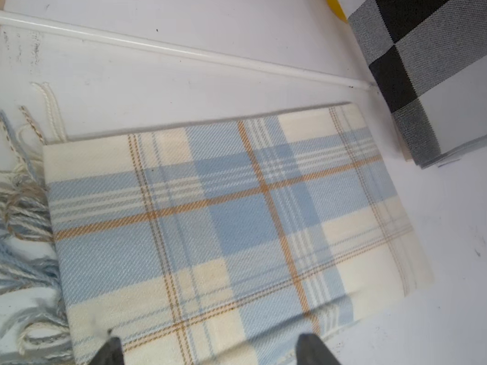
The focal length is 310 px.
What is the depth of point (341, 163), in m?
0.431
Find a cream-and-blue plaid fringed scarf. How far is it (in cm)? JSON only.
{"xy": [234, 238], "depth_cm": 33.2}
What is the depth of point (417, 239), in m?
0.435
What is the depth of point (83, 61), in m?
0.349
